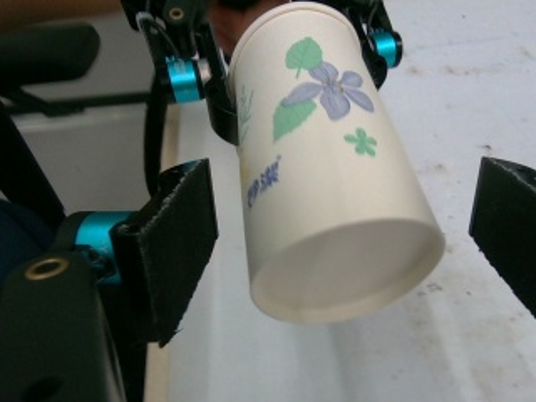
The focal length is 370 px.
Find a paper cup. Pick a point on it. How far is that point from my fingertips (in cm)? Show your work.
Where the fingertips would meet: at (343, 221), depth ≈ 11.2 cm
Paper cup: at (345, 238), depth ≈ 8.7 cm
Ahead = object depth - fingertip depth = 8.7 - 11.2 = -2.5 cm
Right of the fingertips ≈ -0.1 cm
Down from the fingertips ≈ 0.2 cm
Distance = sqrt(ahead^2 + right^2 + down^2) = sqrt((-2.5)^2 + (-0.1)^2 + 0.2^2) = 2.5 cm
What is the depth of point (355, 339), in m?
0.207
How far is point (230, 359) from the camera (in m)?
0.202
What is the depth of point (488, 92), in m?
0.354
